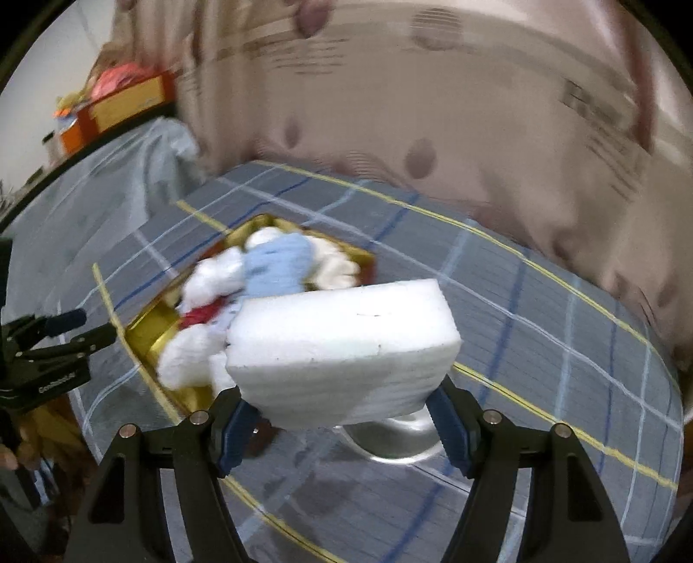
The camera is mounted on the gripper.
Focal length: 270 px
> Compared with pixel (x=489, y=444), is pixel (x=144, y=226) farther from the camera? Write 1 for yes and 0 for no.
1
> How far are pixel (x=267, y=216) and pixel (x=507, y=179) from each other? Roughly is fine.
36 centimetres
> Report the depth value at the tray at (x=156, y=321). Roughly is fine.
24 centimetres
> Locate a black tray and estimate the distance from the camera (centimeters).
I can't see the black tray here.
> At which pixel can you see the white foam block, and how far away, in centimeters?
(x=342, y=342), 8 centimetres
